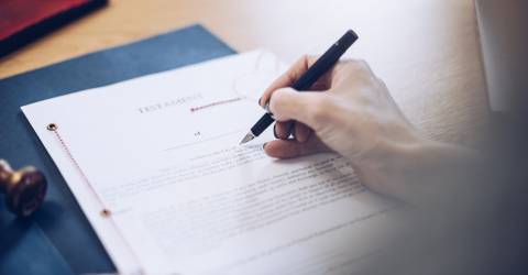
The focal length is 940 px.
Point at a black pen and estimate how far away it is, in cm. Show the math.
Location: (308, 79)
Edges: (240, 143), (354, 33)
Span in the image = √((354 − 240)² + (143 − 33)²) = 158 px
Actual span ≈ 12.3 cm
Depth = focal length × actual span / span in the image = 940 × 12.3 / 158 = 73.2 cm
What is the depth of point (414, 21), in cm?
95.3
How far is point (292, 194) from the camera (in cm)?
68.5
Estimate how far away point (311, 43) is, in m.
0.903
